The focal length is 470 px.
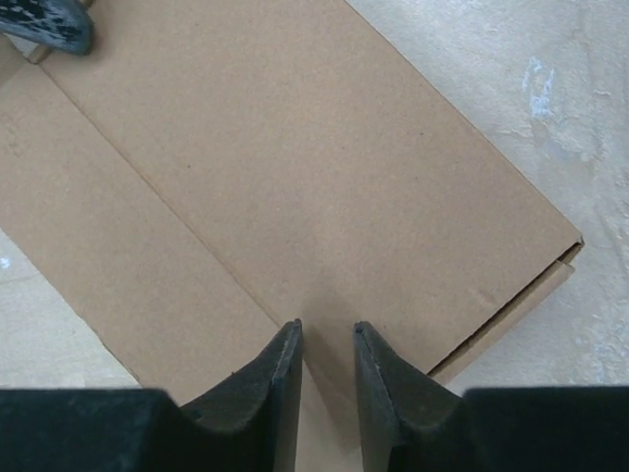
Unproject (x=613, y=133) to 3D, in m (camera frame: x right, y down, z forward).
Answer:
(0.120, -0.041, 0.183)

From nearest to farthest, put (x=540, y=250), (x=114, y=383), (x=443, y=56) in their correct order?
(x=540, y=250) → (x=443, y=56) → (x=114, y=383)

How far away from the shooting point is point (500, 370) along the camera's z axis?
196 millimetres

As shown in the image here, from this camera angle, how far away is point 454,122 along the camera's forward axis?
147 millimetres

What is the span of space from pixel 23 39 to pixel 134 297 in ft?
0.334

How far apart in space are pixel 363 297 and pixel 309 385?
3.5 centimetres

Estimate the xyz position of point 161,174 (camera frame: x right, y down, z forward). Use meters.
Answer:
(-0.052, -0.021, 0.162)

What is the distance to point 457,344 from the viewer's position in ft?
0.482

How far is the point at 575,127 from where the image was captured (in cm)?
18.5

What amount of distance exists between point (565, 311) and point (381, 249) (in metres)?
0.095

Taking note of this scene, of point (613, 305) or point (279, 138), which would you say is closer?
point (279, 138)

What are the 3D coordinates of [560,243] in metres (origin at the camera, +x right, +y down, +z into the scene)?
(0.075, 0.002, 0.141)

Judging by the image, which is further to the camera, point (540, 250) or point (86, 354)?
point (86, 354)

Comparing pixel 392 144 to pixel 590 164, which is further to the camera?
pixel 590 164

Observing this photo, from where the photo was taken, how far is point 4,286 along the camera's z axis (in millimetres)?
240

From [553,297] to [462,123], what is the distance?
9.1cm

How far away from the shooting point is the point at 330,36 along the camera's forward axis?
0.153 metres

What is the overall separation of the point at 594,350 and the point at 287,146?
149 mm

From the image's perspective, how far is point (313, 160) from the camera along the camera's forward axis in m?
0.154

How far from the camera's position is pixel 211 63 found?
159mm

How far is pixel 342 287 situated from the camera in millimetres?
153

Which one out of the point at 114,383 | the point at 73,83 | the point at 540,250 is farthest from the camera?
the point at 114,383

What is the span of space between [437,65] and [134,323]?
15.5 centimetres
